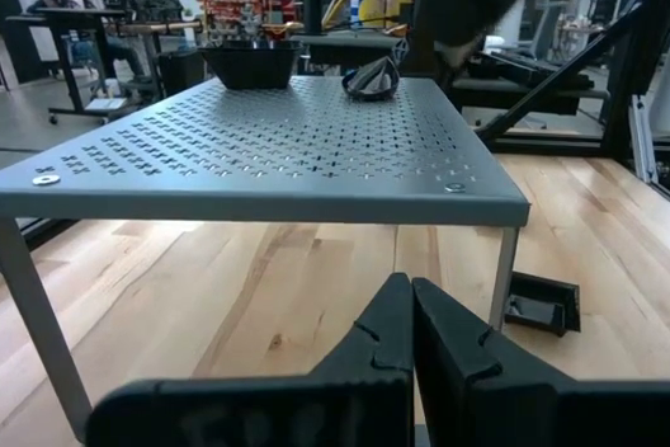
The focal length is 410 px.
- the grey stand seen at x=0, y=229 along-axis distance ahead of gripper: 0.062 meters.
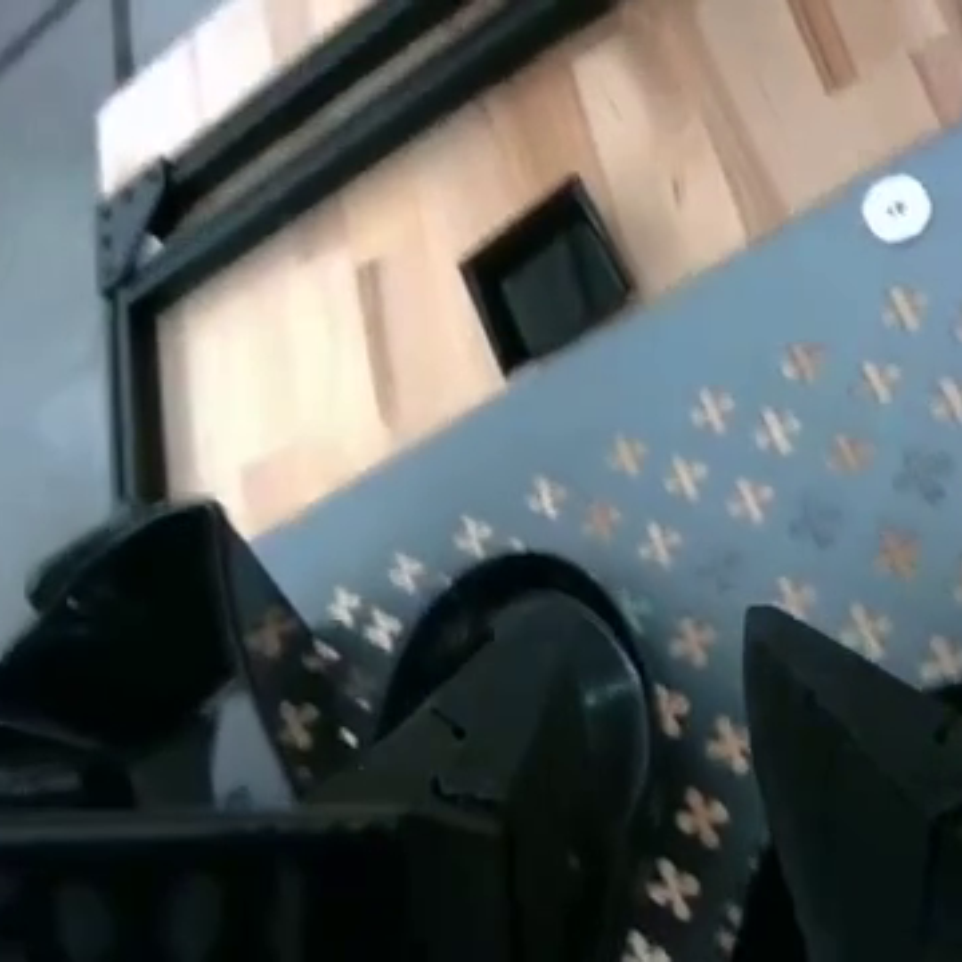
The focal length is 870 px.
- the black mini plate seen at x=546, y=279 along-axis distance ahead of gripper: 0.264 meters.
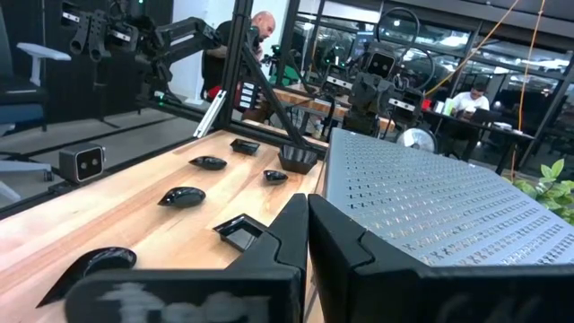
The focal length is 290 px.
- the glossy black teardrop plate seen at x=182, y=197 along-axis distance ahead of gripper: 0.280 meters.
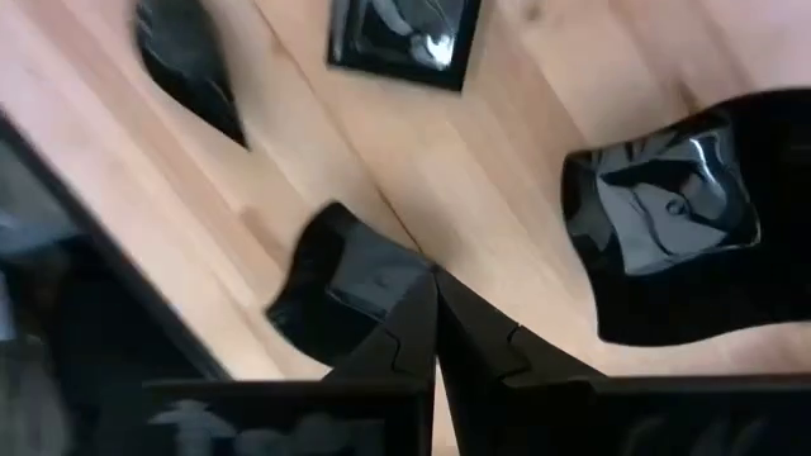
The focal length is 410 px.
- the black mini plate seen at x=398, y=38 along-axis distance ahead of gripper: 0.092 meters.
